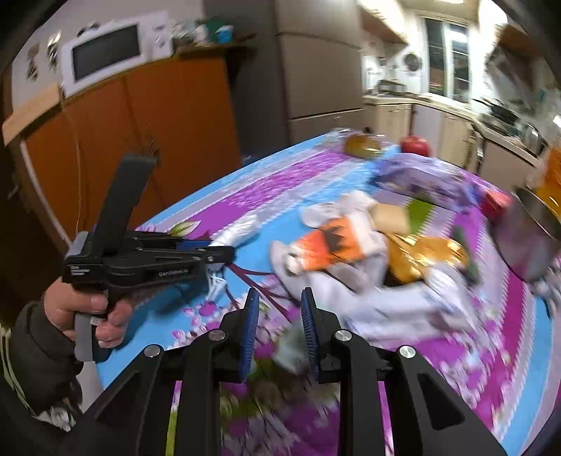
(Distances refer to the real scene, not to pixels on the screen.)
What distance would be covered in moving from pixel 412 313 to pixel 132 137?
2.783ft

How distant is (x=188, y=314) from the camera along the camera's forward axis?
0.205m

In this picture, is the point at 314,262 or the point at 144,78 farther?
the point at 144,78

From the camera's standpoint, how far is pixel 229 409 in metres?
0.132

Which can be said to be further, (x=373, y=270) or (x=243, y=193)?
(x=243, y=193)

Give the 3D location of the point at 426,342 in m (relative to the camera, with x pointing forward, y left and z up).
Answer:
(0.149, -0.136, -0.096)

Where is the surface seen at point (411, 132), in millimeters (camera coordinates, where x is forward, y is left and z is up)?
(2155, -1708, 1391)

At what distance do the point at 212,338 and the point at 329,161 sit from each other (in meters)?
0.449

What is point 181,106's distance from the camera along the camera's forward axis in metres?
0.622

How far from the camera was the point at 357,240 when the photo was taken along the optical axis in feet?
0.636

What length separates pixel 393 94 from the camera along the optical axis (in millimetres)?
1942

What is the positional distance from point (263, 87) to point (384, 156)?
0.557m

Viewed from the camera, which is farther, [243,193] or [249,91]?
[249,91]

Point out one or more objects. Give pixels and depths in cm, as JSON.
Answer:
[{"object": "wooden cabinet", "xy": [122, 133], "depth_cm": 52.0}, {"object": "bag", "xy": [238, 228], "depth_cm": 26.3}]

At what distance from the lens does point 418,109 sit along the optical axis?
1903mm

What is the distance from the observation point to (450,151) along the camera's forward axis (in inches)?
74.11

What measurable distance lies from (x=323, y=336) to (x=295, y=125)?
0.794 meters

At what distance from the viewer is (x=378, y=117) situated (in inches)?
50.29
